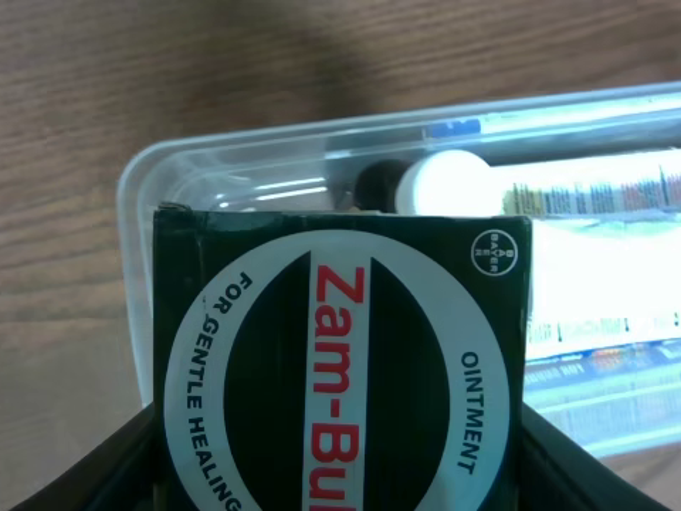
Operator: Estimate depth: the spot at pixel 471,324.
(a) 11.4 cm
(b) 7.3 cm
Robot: b
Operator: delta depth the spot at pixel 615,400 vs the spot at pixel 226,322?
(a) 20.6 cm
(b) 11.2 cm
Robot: a
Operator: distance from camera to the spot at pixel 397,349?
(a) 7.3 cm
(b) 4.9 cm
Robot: a
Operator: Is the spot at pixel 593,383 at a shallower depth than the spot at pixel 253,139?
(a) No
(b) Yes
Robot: a
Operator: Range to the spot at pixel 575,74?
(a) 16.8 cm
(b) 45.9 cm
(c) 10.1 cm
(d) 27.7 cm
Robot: d
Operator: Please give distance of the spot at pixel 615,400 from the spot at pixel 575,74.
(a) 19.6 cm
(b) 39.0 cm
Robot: a
